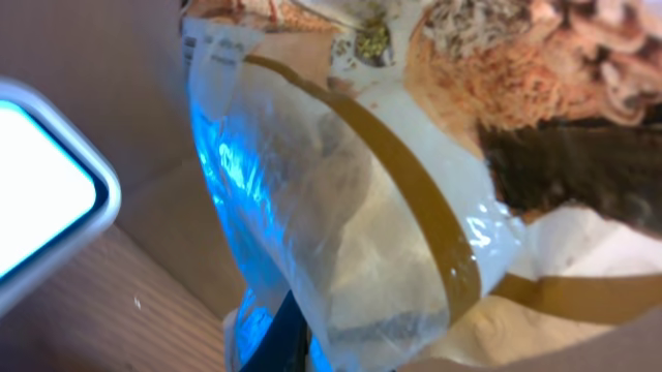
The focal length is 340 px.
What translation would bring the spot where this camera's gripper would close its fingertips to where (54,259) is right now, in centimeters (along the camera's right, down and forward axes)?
(-13.6, 0.3, 7.0)

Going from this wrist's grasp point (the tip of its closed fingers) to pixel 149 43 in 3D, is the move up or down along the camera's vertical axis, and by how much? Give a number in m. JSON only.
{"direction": "up", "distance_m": 0.122}

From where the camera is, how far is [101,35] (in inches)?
8.20

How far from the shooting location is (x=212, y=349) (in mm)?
302

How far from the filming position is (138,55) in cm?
21.2

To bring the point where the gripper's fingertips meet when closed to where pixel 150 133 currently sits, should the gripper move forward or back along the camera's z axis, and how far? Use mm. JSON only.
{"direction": "forward", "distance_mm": 145}

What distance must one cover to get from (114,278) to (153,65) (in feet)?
0.536

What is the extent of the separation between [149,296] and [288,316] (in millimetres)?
252

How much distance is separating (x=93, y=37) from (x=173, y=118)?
0.216 feet

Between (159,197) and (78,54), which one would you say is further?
(159,197)

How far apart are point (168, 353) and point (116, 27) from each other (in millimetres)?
241

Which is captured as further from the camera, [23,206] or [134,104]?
[134,104]

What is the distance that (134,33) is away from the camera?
204mm

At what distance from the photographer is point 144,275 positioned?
27.7 centimetres

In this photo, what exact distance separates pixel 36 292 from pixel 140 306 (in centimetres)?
6.9

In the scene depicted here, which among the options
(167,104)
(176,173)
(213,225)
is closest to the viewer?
(167,104)

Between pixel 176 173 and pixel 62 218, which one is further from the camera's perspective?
pixel 176 173

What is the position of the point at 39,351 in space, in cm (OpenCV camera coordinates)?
(-17.7, 10.3, 20.4)

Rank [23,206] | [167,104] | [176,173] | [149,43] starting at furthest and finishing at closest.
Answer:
[176,173] → [167,104] → [149,43] → [23,206]

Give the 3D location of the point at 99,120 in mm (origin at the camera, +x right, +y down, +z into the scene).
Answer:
(-164, -46, 238)

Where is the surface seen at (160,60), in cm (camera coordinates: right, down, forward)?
(-10.6, -7.9, 21.1)

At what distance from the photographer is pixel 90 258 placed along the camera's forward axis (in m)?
0.248

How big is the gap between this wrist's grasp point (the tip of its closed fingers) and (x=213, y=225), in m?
0.206

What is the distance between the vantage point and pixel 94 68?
0.221 meters

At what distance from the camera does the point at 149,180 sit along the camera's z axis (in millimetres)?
257

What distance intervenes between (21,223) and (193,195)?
0.366 ft

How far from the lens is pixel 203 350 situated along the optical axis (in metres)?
0.294
